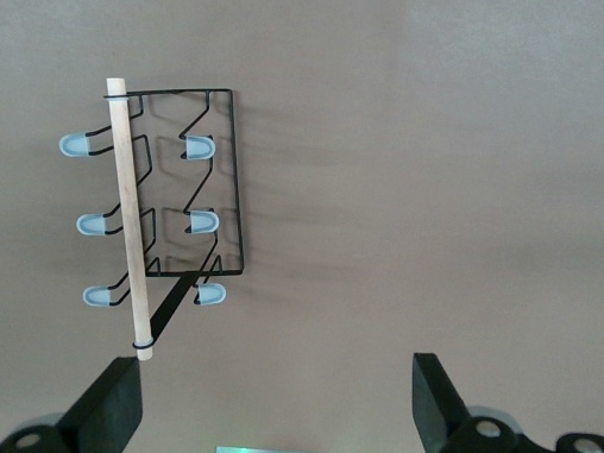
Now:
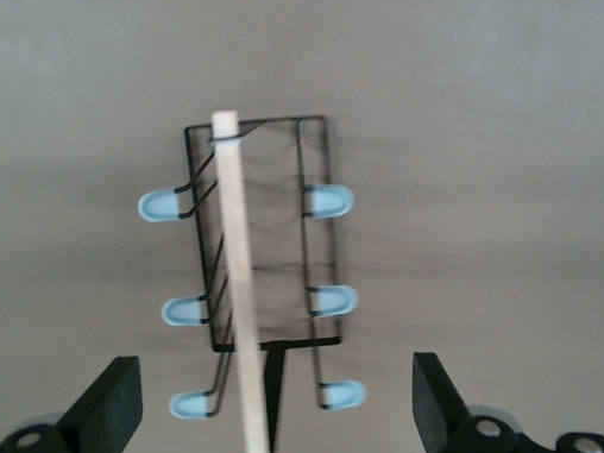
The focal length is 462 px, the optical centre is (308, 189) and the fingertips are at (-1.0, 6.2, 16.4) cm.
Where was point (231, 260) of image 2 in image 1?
[120, 184]
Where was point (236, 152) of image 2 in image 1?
[123, 107]
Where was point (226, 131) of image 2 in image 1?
[115, 91]
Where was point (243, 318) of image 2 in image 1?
[128, 226]
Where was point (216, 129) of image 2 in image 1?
[109, 89]
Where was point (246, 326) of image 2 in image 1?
[130, 233]
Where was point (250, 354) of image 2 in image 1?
[134, 254]
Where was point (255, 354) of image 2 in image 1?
[138, 255]
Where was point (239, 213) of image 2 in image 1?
[125, 151]
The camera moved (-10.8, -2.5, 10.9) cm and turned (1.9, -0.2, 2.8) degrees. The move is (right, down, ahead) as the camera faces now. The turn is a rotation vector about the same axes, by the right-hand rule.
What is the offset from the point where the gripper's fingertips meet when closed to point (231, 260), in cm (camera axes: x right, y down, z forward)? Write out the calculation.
In image 1: (120, 184)
Lens distortion: small
With the camera's turn undone = (120, 184) rotated by (-1.9, 0.2, -2.8) degrees = (122, 208)
Disparity in x = 122 − 231 = -109 px
Pixels from centre = 122 − 308 = -186 px
Depth = (focal length × move right − pixels from centre × move ahead) / disparity = (462 × (-10.8) − (-186) × 10.9) / (-109) = (-4989.6 − (-2027.4)) / (-109) = -2962.2 / (-109) = 27.2 cm
Right of the camera = (x − centre x) × depth / focal length = (231 − 308) × 27.2 / 462 = -4.5 cm
Down from the camera = (y − centre y) × depth / focal length = (260 − 189) × 27.2 / 462 = 4.2 cm
From the fingertips = (right, down, depth) − fingertips = (-4.5, 4.2, 27.2) − (-1.0, 6.2, 16.4) = (-3.5, -2.0, 10.8) cm
Would the fingertips close on that exact spot? no
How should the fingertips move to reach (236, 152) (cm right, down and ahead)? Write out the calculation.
In image 1: (123, 107)
Lens distortion: small
With the camera's turn undone = (123, 107) rotated by (-1.9, 0.2, -2.8) degrees = (122, 132)
Disparity in x = 122 − 236 = -114 px
Pixels from centre = 122 − 308 = -186 px
Depth = (focal length × move right − pixels from centre × move ahead) / disparity = (462 × (-10.8) − (-186) × 10.9) / (-114) = (-4989.6 − (-2027.4)) / (-114) = -2962.2 / (-114) = 26.0 cm
Right of the camera = (x − centre x) × depth / focal length = (236 − 308) × 26.0 / 462 = -4.1 cm
Down from the camera = (y − centre y) × depth / focal length = (152 − 189) × 26.0 / 462 = -2.1 cm
From the fingertips = (right, down, depth) − fingertips = (-4.1, -2.1, 26.0) − (-1.0, 6.2, 16.4) = (-3.1, -8.3, 9.6) cm
Would the fingertips close on that exact spot? no
